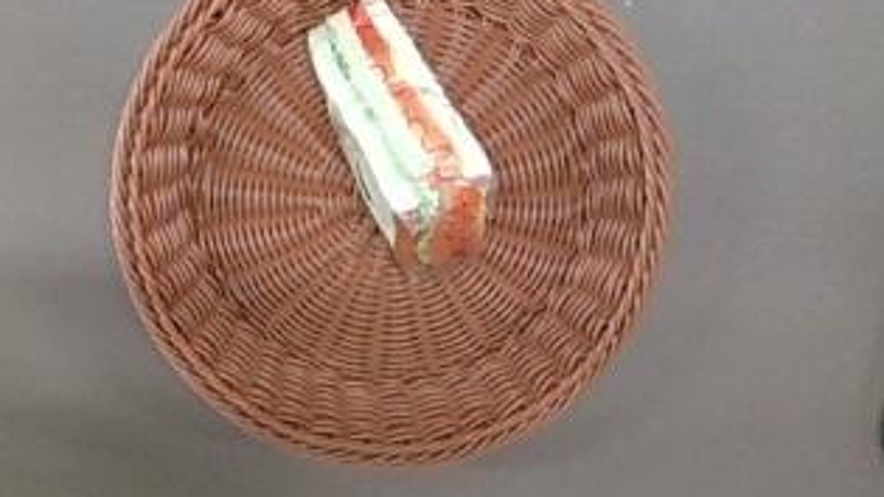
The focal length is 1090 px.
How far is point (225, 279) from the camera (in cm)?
62.6
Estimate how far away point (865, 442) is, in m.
0.640
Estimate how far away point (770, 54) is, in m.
0.599
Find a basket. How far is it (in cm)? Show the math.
Position in the image: (265, 282)
Edges: (113, 189), (669, 189)
Apparent size = 669 - 113 = 556 px
Real size ≈ 29.0 cm
Depth = focal length · real size / apparent size = 1090 · 29.0 / 556 = 56.9 cm
